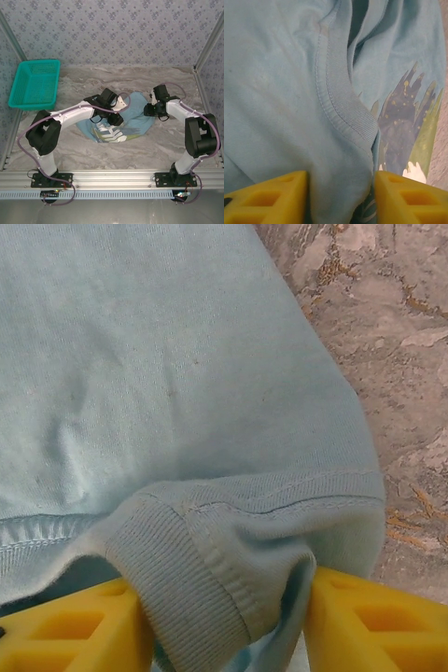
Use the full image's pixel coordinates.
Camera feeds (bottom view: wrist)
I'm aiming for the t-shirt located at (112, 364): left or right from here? Should be left.
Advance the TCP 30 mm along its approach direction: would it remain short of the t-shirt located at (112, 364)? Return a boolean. true
